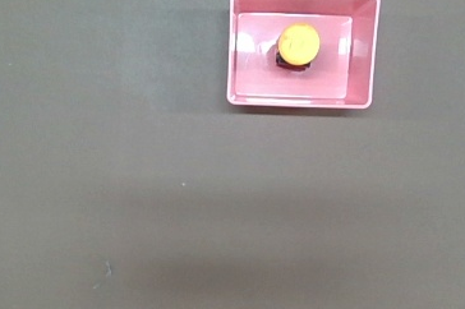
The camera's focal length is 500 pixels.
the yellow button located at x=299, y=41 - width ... 3.9 cm
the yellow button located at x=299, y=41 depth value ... 46.7 cm
